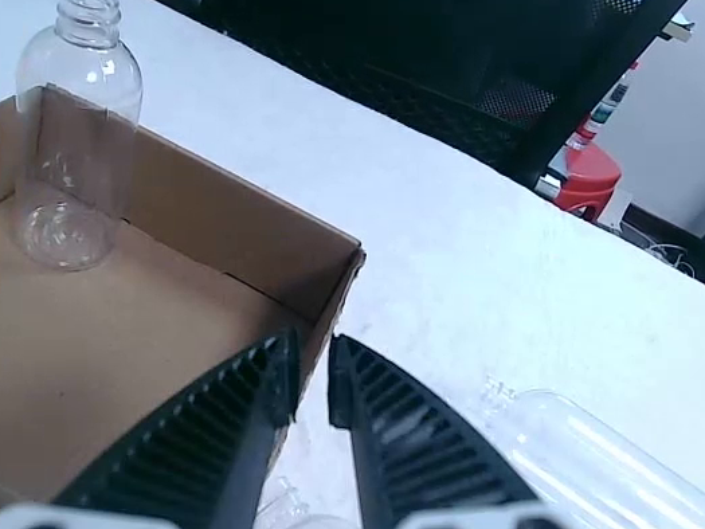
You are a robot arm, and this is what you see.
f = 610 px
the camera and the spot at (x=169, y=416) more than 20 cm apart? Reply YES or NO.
NO
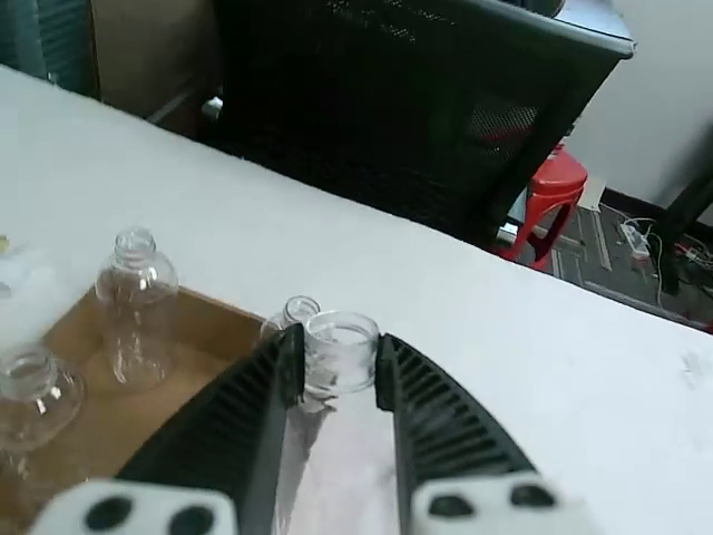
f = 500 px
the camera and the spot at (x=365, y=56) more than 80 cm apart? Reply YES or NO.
NO
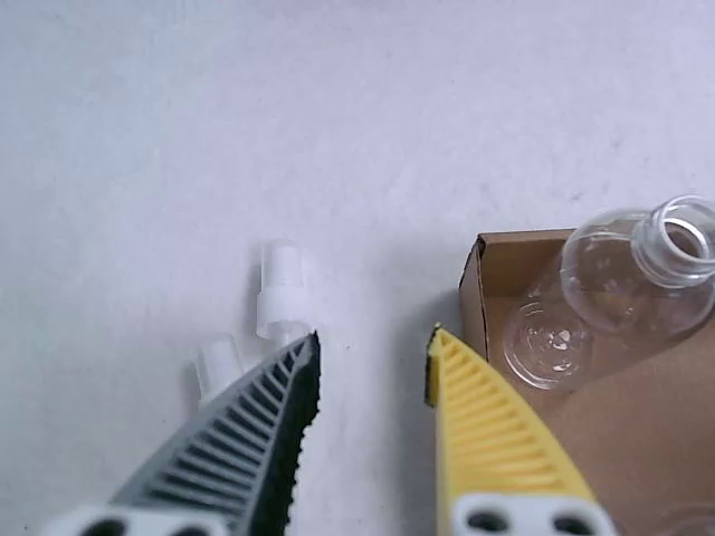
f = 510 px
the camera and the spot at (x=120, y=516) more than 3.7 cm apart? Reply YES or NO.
YES
